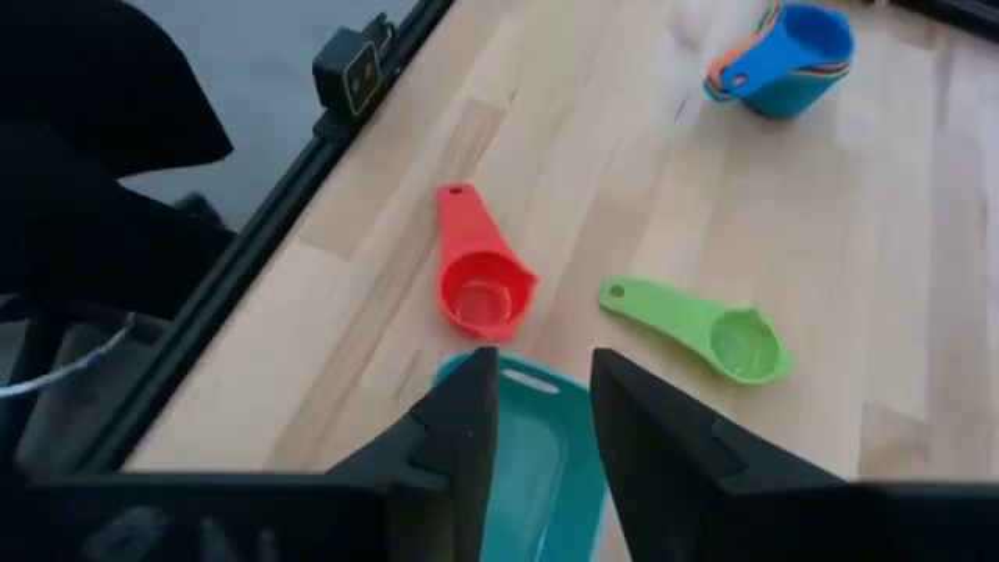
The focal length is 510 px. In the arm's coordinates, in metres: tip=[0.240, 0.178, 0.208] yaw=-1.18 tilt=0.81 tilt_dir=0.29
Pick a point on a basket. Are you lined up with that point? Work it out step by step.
Basket: pixel (523, 467)
Where the gripper would land if it went straight down: (473, 466)
Error right in the image ≈ 0.030 m
Error up in the image ≈ -0.001 m
Image right, in the arm's axes = (cos(yaw), sin(yaw)) = (cos(-1.18), sin(-1.18)) = (0.381, -0.925)
Image up, in the arm's axes = (-sin(yaw), cos(yaw)) = (0.925, 0.381)
Move = error right × image right + error up × image up = 0.030 × (0.381, -0.925) + (-0.001) × (0.925, 0.381) = (0.011, -0.028) m
New position = tip + move = (0.240, 0.178) + (0.011, -0.028) = (0.251, 0.150) m
Length of the move = √(0.011² + (-0.028)²) = 0.030 m
Lined up (within 0.02 m)? 0.030 ≥ 0.02, so no
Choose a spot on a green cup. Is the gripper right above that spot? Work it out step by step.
Green cup: pixel (711, 331)
Where the gripper would land if it went straight down: (473, 466)
Error right in the image ≈ 0.163 m
Error up in the image ≈ 0.089 m
Image right, in the arm's axes = (cos(yaw), sin(yaw)) = (cos(-1.18), sin(-1.18)) = (0.381, -0.925)
Image up, in the arm's axes = (-sin(yaw), cos(yaw)) = (0.925, 0.381)
Move = error right × image right + error up × image up = 0.163 × (0.381, -0.925) + 0.089 × (0.925, 0.381) = (0.144, -0.117) m
New position = tip + move = (0.240, 0.178) + (0.144, -0.117) = (0.384, 0.061) m
Length of the move = √(0.144² + (-0.117)²) = 0.186 m
Lined up (within 0.02 m)? 0.186 ≥ 0.02, so no
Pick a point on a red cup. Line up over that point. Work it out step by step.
Red cup: pixel (475, 281)
Where the gripper would land if it went straight down: (473, 466)
Error right in the image ≈ -0.003 m
Error up in the image ≈ 0.122 m
Image right, in the arm's axes = (cos(yaw), sin(yaw)) = (cos(-1.18), sin(-1.18)) = (0.381, -0.925)
Image up, in the arm's axes = (-sin(yaw), cos(yaw)) = (0.925, 0.381)
Move = error right × image right + error up × image up = -0.003 × (0.381, -0.925) + 0.122 × (0.925, 0.381) = (0.112, 0.049) m
New position = tip + move = (0.240, 0.178) + (0.112, 0.049) = (0.352, 0.227) m
Length of the move = √(0.112² + 0.049²) = 0.122 m
Lined up already (within 0.02 m)? 0.122 ≥ 0.02, so no
